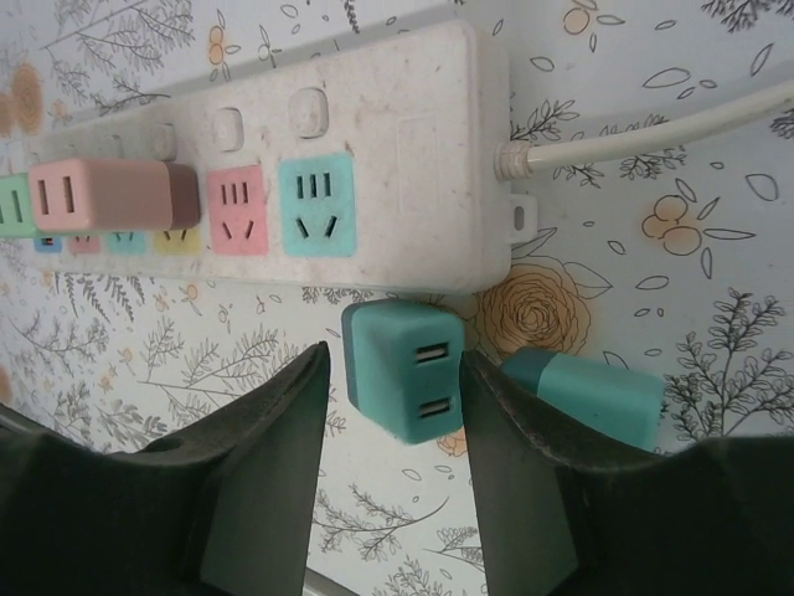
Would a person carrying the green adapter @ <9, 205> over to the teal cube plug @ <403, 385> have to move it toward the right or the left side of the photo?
Right.
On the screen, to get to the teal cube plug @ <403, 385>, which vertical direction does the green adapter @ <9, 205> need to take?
Down.
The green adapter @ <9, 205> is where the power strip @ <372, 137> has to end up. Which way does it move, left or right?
Left.
